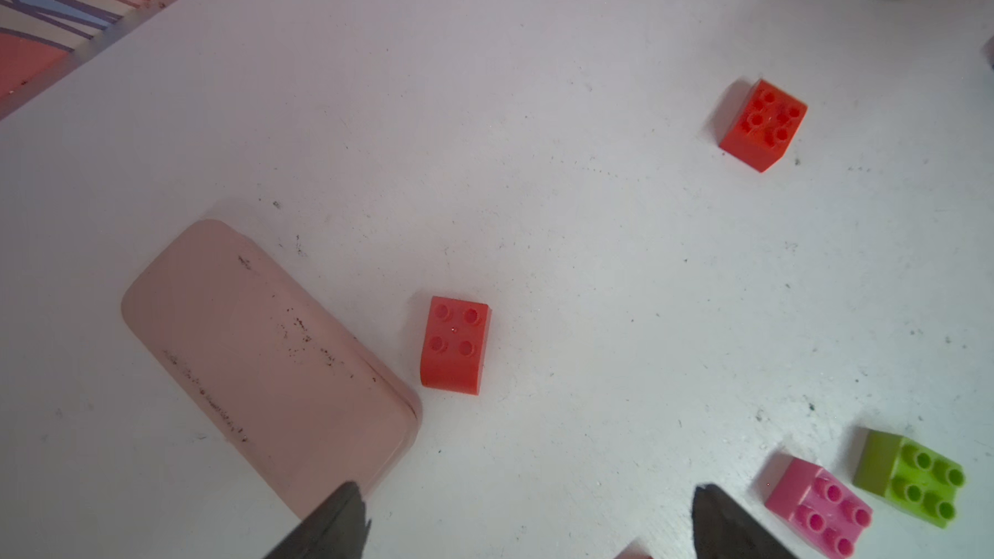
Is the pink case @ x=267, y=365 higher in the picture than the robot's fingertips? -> Yes
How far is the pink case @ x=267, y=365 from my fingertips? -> 156 mm
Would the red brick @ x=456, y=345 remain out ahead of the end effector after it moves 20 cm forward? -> No
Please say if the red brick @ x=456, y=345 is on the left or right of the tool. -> Left
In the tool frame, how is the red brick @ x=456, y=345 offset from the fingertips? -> 35 mm left, 24 mm down, 104 mm forward
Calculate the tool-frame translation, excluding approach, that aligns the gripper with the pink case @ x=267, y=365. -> 127 mm left, 24 mm down
